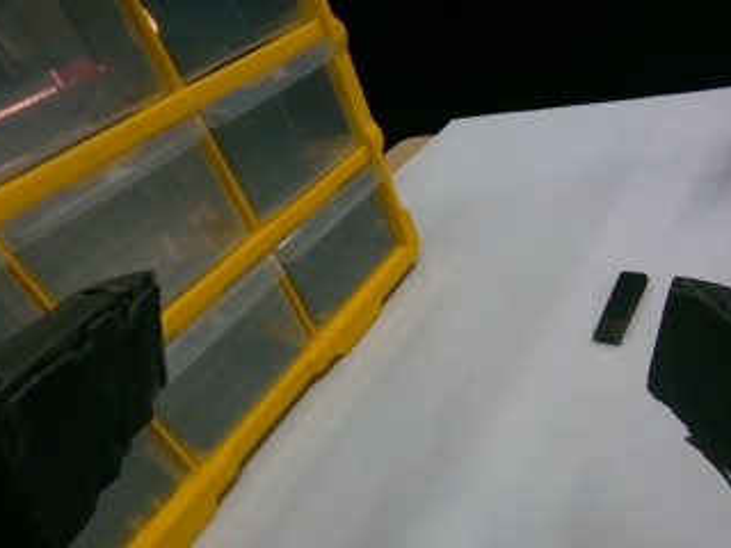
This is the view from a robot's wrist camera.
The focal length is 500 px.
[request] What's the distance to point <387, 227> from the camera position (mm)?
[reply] 420mm.
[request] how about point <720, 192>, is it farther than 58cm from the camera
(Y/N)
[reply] N.
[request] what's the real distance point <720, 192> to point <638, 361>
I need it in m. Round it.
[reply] 0.19m.
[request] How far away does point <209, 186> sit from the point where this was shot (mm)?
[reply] 295mm.
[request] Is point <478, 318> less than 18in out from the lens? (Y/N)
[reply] Y.
